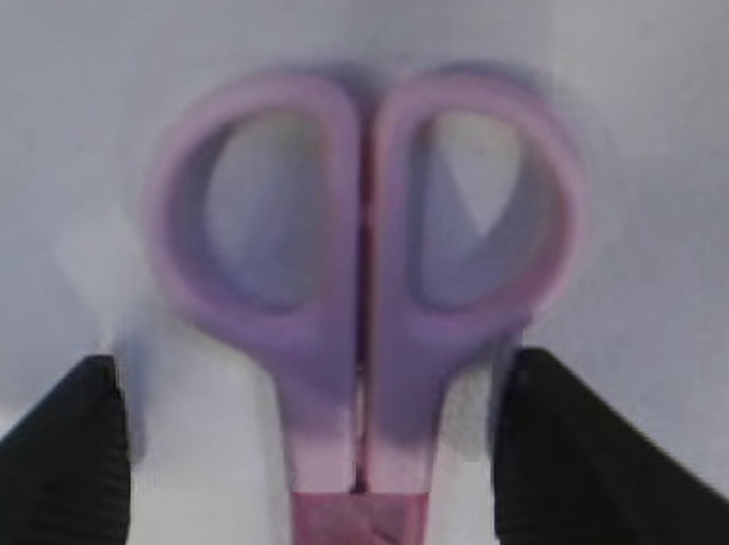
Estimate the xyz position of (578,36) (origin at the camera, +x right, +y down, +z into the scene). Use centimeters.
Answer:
(2.5, -2.7, 10.7)

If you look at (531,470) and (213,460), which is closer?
(531,470)

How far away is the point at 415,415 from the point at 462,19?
0.050m

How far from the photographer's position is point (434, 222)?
0.115m

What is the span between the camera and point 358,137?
109mm

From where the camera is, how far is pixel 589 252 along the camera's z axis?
0.118 metres

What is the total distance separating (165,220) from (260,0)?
0.096 feet

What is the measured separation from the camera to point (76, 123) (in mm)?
109

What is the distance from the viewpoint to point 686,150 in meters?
0.113

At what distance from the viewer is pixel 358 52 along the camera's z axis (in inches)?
4.20

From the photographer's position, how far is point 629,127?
4.40 inches

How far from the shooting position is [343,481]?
4.90 inches

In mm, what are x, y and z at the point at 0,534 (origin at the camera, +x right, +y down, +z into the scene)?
(-30, 22, 79)

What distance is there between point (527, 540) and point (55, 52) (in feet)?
0.256

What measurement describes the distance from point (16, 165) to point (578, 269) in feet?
0.232

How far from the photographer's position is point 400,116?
0.109m

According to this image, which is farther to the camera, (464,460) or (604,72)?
(464,460)

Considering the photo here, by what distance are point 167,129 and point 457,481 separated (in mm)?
62

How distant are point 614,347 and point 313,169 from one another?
0.045 m

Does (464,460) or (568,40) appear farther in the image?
(464,460)

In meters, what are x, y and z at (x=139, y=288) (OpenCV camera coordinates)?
(-0.029, 0.002, 0.118)
